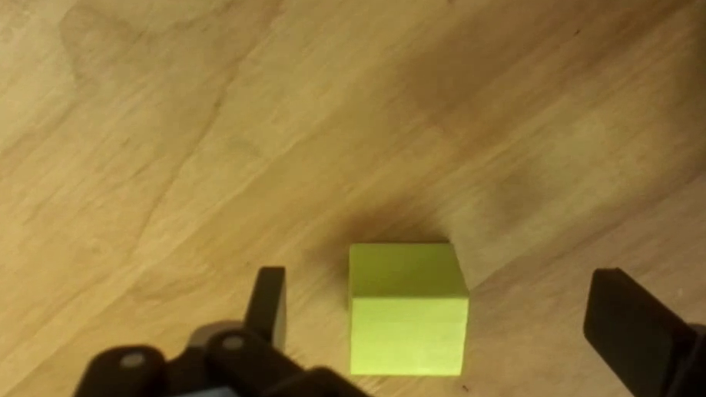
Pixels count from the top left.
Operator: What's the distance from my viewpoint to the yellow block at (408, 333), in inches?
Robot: 6.5 in
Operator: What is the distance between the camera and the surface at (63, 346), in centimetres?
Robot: 19.5 cm
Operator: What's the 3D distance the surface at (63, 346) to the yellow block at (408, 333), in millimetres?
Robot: 124 mm
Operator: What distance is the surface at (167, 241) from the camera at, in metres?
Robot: 0.183 m
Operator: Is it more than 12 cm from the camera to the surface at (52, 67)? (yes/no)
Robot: Yes
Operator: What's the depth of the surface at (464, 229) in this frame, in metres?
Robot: 0.186 m
